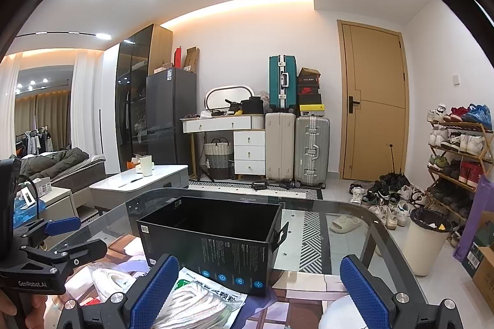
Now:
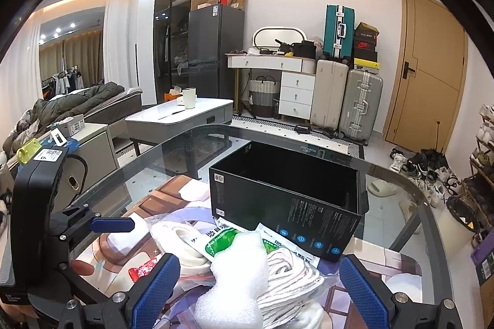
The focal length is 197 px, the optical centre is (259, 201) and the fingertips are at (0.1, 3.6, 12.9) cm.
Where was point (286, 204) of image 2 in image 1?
[200, 245]
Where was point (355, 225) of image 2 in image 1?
[266, 254]
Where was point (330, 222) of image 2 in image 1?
[241, 255]
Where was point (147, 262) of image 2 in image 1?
[88, 302]
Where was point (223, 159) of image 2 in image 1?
[152, 214]
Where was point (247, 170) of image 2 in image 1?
[179, 224]
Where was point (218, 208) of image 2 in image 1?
[150, 258]
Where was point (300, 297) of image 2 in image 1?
[200, 323]
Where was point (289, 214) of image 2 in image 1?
[203, 254]
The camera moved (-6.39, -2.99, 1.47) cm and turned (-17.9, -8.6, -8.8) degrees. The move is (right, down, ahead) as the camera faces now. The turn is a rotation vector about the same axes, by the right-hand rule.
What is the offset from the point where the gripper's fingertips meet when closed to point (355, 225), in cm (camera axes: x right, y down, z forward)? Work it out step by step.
In image 1: (266, 254)
Lens distortion: too large to triangulate
Estimated depth ≈ 17.8 cm
Right of the camera ≈ 9.5 cm
Down from the camera ≈ 2.4 cm
From the fingertips = (right, down, depth) − fingertips = (9.5, 2.4, 17.8) − (0.1, 3.6, 12.9) = (9.4, -1.2, 4.9) cm
Would closing now pinch that exact spot? no
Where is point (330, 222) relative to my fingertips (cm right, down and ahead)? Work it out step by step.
In image 1: (241, 255)
Lens distortion: too large to triangulate
Estimated depth ≈ 18.8 cm
Right of the camera ≈ 7.2 cm
Down from the camera ≈ 2.1 cm
From the fingertips = (right, down, depth) − fingertips = (7.2, 2.1, 18.8) − (0.1, 3.6, 12.9) = (7.1, -1.5, 5.9) cm
Would closing now pinch that exact spot? no
